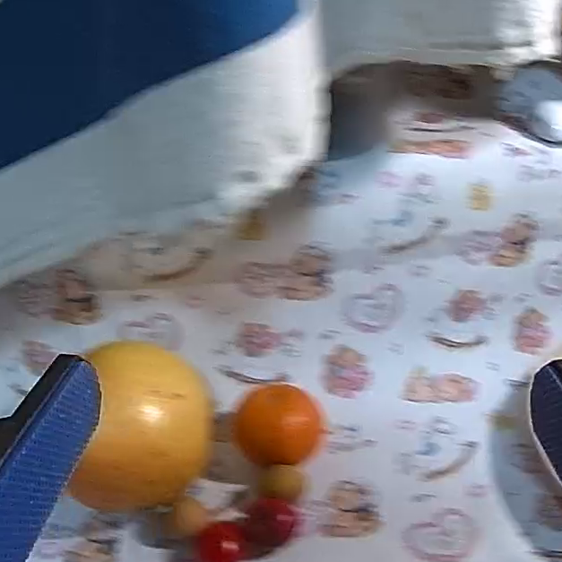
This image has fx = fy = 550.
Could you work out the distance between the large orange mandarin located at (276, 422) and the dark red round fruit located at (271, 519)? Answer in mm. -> Close to 53mm.
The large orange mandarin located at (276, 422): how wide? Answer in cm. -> I'd say 4.7cm.
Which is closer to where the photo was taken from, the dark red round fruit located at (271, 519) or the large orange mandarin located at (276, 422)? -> Pretty sure it's the dark red round fruit.
